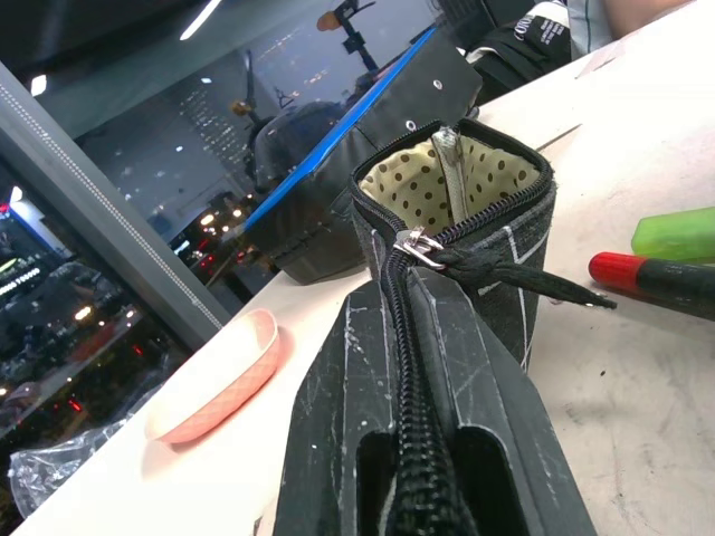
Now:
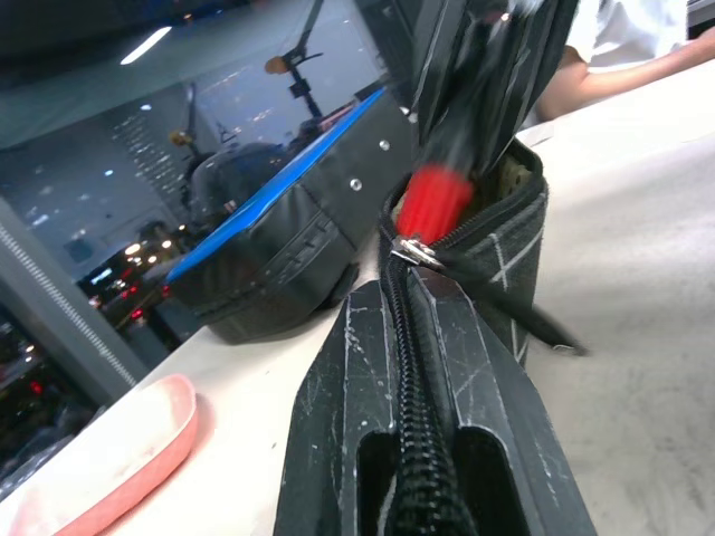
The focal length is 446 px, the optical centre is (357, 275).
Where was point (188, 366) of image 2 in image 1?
[268, 304]
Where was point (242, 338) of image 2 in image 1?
[314, 277]
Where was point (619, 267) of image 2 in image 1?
[671, 172]
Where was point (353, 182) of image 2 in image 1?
[408, 123]
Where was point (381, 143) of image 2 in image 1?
[434, 83]
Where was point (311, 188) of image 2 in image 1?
[367, 131]
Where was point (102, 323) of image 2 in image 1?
[190, 278]
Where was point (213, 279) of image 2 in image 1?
[285, 223]
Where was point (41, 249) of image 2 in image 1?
[134, 215]
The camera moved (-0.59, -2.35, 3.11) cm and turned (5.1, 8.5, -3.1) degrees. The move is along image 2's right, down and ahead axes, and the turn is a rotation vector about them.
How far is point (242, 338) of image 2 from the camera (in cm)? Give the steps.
Match in image 1: (314, 277)
Lens distortion: small
With the camera's turn undone = (314, 277) rotated by (-5.1, -8.5, 3.1) degrees = (244, 313)
Shift in y = 313 - 338 = -25 px
Pixels from centre = 313 - 275 = 38 px
Depth = (focal length × move down - pixels from centre × move ahead) / shift = (446 × (-2.35) - 38 × 3.11) / (-25) = (-1048.1 - 118.18) / (-25) = -1166.28 / (-25) = 46.7 cm
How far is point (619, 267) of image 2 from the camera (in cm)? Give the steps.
Match in image 1: (671, 172)
Lens distortion: small
With the camera's turn undone = (671, 172) rotated by (-5.1, -8.5, 3.1) degrees = (581, 234)
Shift in x = 581 - 619 = -38 px
Pixels from centre = 581 - 357 = 224 px
Depth = (focal length × move right - pixels from centre × move ahead) / shift = (446 × (-0.59) - 224 × 3.11) / (-38) = (-263.14 - 696.64) / (-38) = -959.78 / (-38) = 25.3 cm
